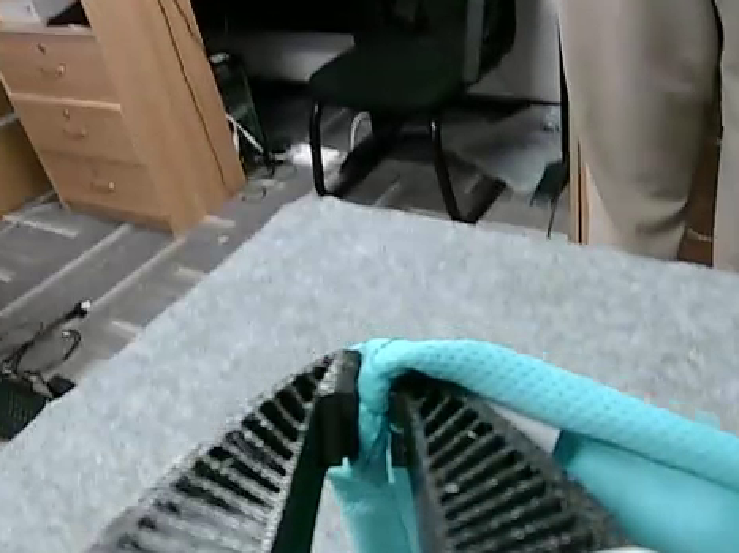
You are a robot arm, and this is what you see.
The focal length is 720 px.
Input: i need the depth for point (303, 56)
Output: approximately 2331 mm
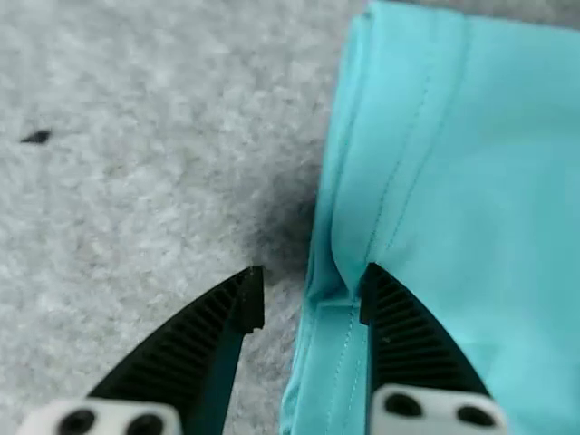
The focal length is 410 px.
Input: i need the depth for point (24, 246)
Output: approximately 116 mm
